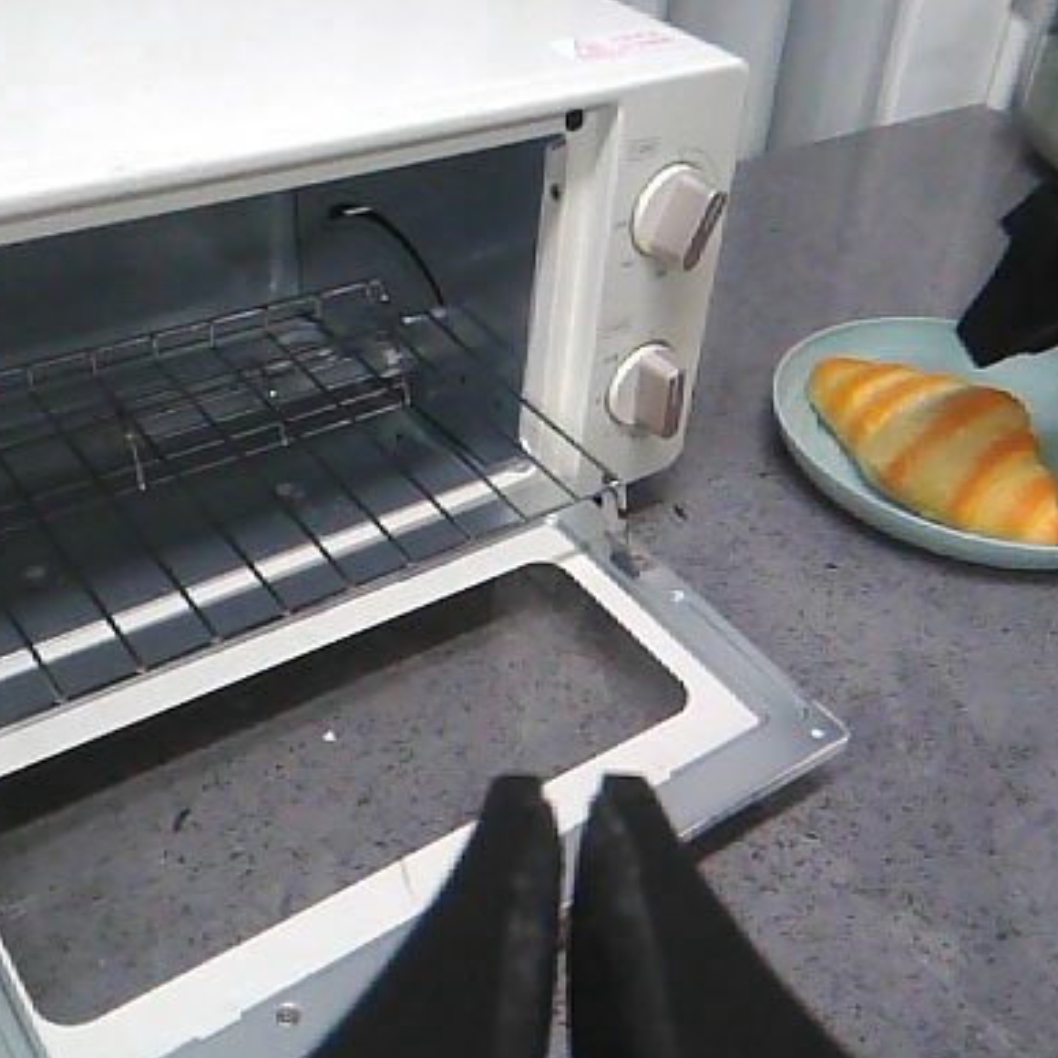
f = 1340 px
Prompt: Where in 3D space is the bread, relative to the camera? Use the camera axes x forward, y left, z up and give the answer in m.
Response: [0.598, -0.165, 0.019]

